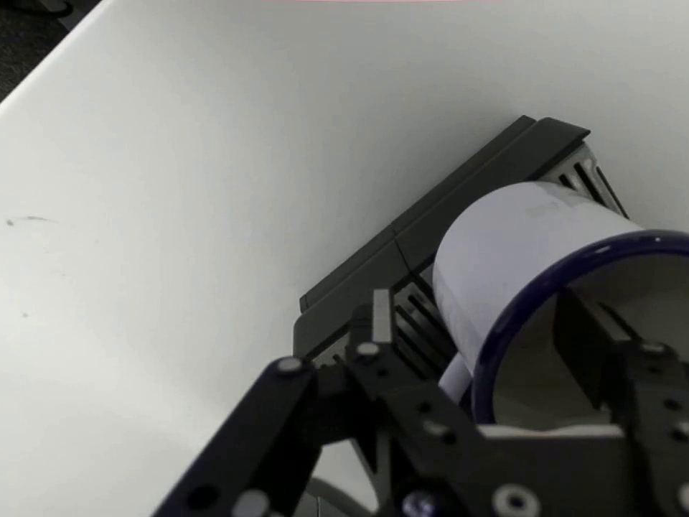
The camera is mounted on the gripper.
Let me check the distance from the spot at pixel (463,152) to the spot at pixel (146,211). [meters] distance from the spot at pixel (463,152) to the spot at pixel (146,211) is roughly 0.177 meters
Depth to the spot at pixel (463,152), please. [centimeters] The camera sees the spot at pixel (463,152) at a depth of 27.2 centimeters.
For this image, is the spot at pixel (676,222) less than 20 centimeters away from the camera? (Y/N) N.
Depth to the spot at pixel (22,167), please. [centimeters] The depth of the spot at pixel (22,167) is 26.1 centimeters.
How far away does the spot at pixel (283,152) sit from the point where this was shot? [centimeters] The range from the camera to the spot at pixel (283,152) is 26.6 centimeters.
